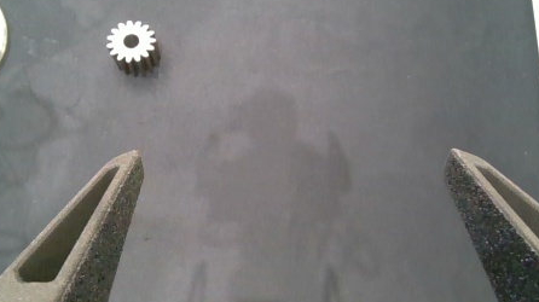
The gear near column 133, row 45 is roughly 4.0 centimetres across.
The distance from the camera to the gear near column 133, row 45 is 35.6 centimetres.
